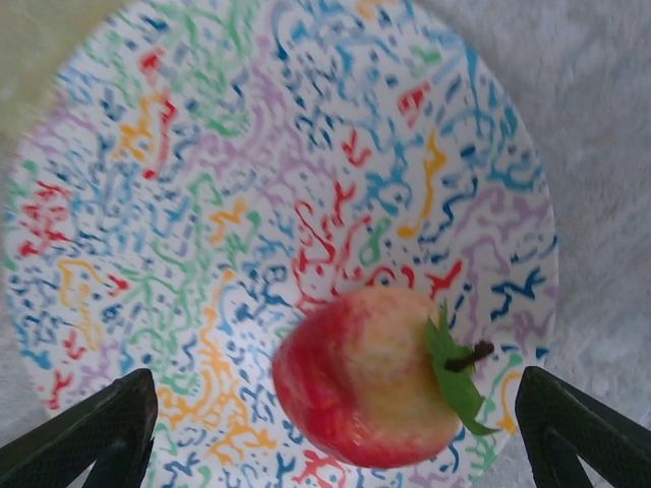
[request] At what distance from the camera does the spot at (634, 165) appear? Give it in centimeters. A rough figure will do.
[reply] 14 cm, roughly.
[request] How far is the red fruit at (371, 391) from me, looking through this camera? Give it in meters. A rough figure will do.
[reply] 0.11 m, roughly.
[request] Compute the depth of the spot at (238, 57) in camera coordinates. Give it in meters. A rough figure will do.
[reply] The spot at (238, 57) sits about 0.17 m away.
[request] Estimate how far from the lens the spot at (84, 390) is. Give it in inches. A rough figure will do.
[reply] Estimated at 8 in.
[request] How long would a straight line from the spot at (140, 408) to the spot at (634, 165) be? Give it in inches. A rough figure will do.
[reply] My estimate is 7 in.
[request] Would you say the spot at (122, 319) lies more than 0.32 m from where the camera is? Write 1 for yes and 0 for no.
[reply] 0
